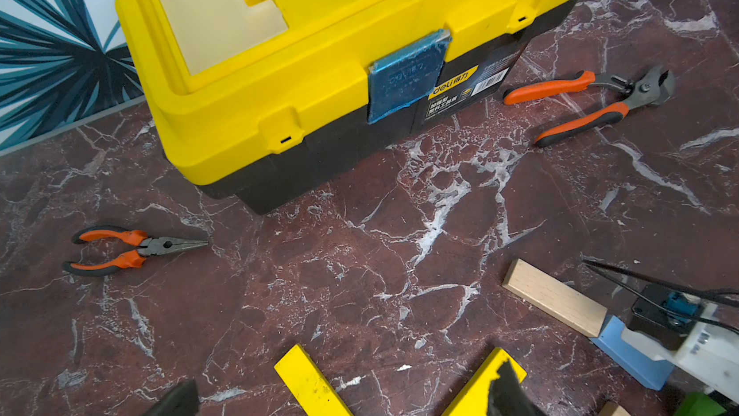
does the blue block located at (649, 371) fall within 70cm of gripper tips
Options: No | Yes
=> Yes
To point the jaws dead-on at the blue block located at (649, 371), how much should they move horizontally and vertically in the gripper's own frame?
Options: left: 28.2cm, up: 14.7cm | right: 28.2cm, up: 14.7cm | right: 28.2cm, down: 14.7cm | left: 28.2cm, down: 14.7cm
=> right: 28.2cm, down: 14.7cm
